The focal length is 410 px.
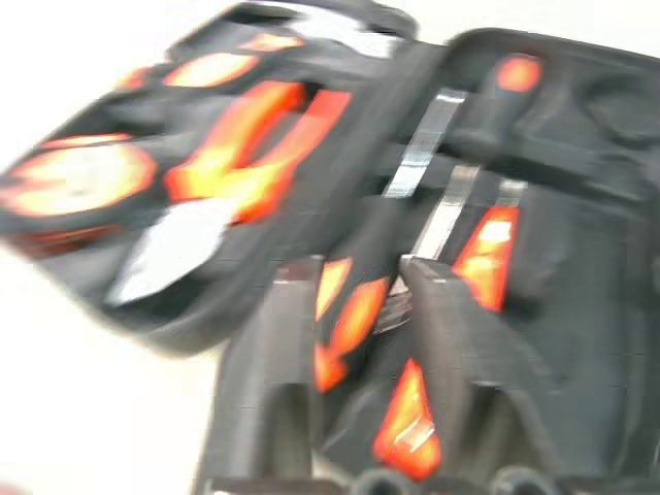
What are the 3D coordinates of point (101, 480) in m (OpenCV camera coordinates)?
(-0.075, 0.076, 0.134)

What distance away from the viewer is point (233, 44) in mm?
243

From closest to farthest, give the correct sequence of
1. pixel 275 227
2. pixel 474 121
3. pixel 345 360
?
1. pixel 345 360
2. pixel 275 227
3. pixel 474 121

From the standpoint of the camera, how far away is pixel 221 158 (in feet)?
0.59

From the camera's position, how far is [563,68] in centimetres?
21.6

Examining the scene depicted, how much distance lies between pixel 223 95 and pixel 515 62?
159mm

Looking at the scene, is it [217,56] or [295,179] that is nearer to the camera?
[295,179]

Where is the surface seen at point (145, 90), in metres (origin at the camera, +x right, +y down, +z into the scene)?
(-0.097, -0.084, 0.214)

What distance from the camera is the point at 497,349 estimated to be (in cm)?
7.1

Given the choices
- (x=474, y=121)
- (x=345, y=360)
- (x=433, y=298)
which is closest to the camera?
(x=433, y=298)

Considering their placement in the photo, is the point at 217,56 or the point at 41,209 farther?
the point at 217,56

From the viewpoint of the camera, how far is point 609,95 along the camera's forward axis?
21.0 centimetres

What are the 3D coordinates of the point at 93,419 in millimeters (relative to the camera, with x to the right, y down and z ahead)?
(-84, 61, 144)

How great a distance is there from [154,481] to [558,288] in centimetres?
16.2

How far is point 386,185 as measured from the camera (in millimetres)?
178

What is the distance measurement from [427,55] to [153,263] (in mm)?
177

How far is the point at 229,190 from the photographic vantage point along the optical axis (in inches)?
6.73

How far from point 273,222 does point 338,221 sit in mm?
25

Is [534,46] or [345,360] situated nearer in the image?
[345,360]

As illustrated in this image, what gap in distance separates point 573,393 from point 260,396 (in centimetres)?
11.6

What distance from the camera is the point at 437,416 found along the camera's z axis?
0.248 feet

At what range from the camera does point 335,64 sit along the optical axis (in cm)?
22.9

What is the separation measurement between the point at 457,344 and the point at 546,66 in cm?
21.0
